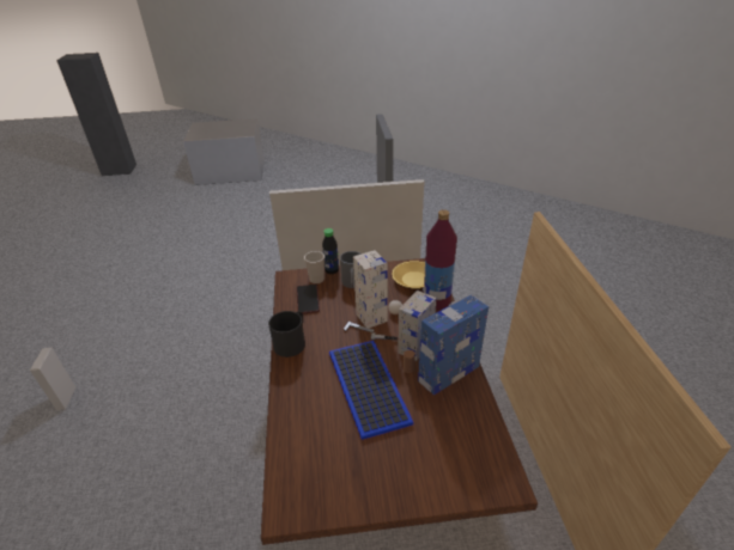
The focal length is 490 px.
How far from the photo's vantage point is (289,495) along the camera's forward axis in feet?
3.321

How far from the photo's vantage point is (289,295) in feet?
5.178

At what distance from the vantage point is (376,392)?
3.987 feet

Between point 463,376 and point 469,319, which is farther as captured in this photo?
point 463,376

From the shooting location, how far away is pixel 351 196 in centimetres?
190.4

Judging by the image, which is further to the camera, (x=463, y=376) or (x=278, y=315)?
(x=278, y=315)

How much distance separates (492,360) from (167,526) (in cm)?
149.5

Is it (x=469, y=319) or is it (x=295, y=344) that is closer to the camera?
(x=469, y=319)

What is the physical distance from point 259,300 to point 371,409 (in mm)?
1624

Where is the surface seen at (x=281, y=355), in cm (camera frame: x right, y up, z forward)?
(-23.6, -22.7, 135.1)

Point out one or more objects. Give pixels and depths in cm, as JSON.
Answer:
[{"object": "mug", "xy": [287, 340], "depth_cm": 131.4}, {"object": "box", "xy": [412, 321], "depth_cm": 125.2}, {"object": "cup", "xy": [315, 266], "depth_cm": 157.8}]

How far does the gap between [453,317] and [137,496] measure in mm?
1398

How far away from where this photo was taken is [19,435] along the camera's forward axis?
198.2cm

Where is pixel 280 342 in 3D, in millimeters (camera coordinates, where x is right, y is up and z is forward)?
(-234, -185, 1320)

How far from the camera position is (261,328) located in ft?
8.159

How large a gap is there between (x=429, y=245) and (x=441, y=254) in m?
0.042

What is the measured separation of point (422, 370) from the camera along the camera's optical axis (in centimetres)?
122.7

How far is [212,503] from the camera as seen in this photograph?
5.623 ft
